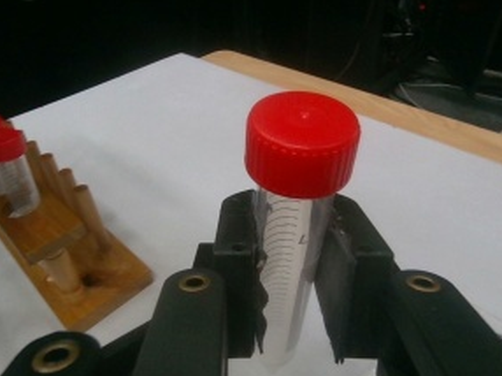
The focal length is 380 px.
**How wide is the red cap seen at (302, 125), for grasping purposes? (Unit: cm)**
roughly 2 cm

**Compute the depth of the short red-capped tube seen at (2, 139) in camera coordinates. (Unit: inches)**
Around 8 in.

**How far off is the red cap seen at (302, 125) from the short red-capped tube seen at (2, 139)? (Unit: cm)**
Around 20 cm, point to point.

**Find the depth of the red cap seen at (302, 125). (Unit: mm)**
60 mm.

